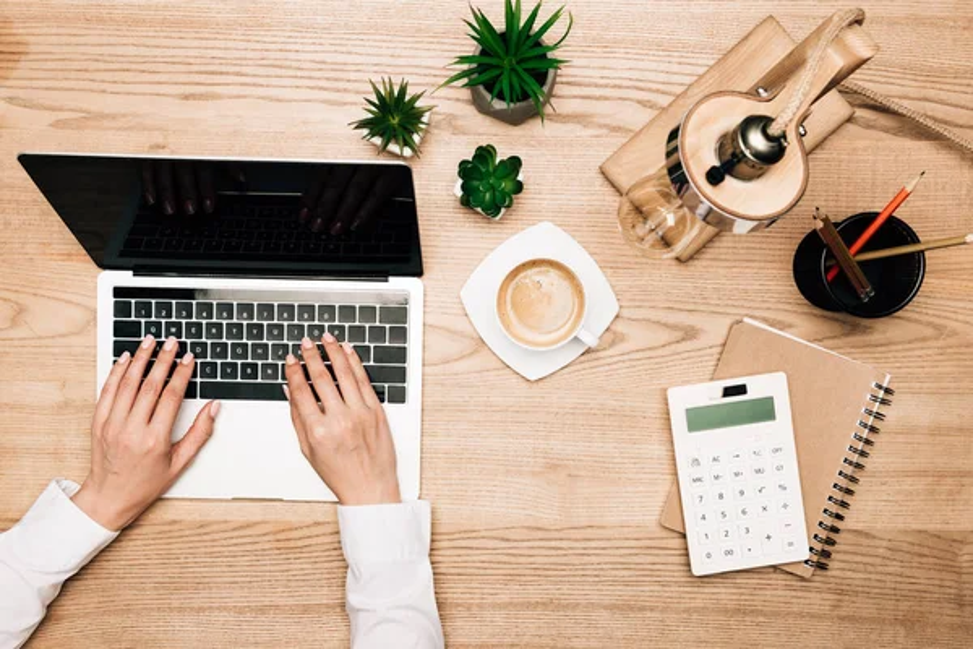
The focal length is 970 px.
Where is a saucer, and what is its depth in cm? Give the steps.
Position in the image: (506, 263)
Opposite edges: (488, 346), (584, 250)
Apparent size = √((584 − 488)² + (346 − 250)²) = 136 px
Real size ≈ 12.2 cm
Distance = focal length × real size ÷ apparent size = 970 × 12.2 ÷ 136 = 87.0 cm
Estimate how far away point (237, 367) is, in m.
0.87
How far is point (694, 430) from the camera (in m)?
0.88
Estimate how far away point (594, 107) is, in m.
0.89
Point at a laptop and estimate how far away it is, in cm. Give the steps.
Position in the image: (253, 291)
Opposite edges: (23, 154), (419, 417)
Apparent size = √((419 − 23)² + (417 − 154)²) = 475 px
Real size ≈ 42.3 cm
Distance = focal length × real size ÷ apparent size = 970 × 42.3 ÷ 475 = 86.4 cm
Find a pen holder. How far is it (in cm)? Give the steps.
Position in the image: (878, 271)
Opposite edges: (795, 275), (925, 263)
Apparent size = √((925 − 795)² + (275 − 263)²) = 131 px
Real size ≈ 11.4 cm
Distance = focal length × real size ÷ apparent size = 970 × 11.4 ÷ 131 = 84.4 cm
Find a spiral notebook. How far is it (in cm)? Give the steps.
Position in the image: (816, 422)
Opposite edges: (797, 338), (826, 568)
Apparent size = √((826 − 797)² + (568 − 338)²) = 232 px
Real size ≈ 21.0 cm
Distance = focal length × real size ÷ apparent size = 970 × 21.0 ÷ 232 = 87.8 cm
